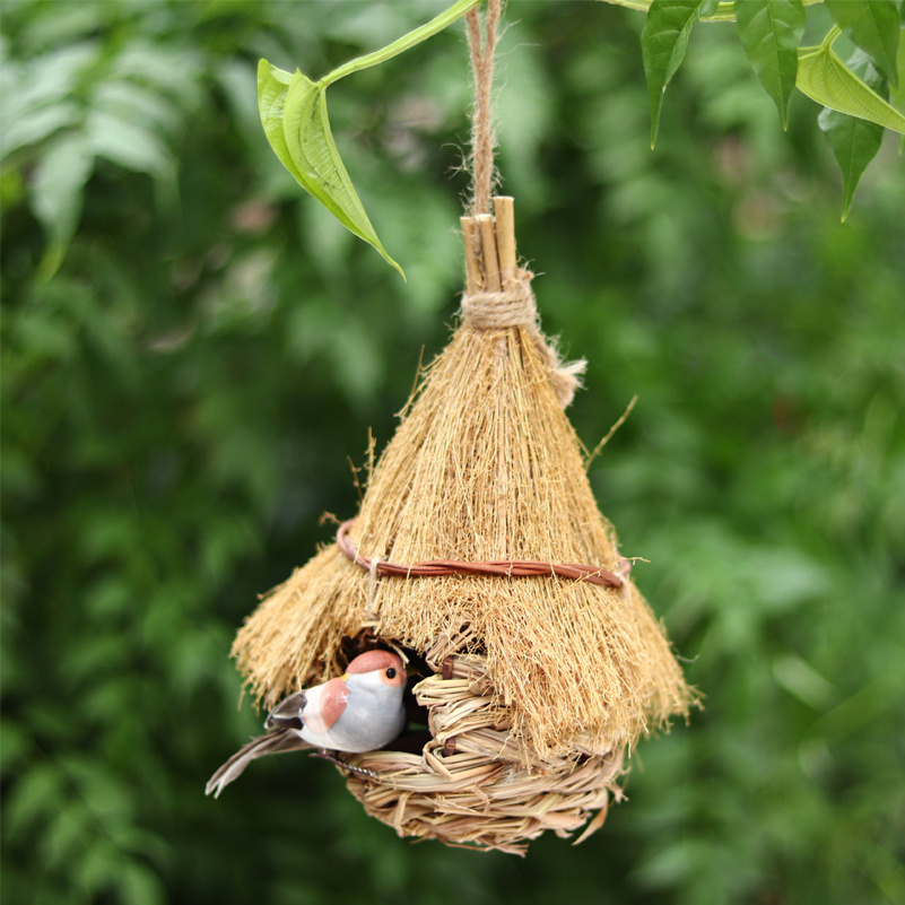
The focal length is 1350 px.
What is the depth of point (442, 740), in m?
0.517
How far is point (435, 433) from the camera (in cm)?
55.7
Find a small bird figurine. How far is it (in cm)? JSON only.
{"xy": [331, 716], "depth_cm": 51.8}
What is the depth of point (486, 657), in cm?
52.1
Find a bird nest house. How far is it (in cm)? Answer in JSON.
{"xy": [481, 595], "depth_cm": 51.8}
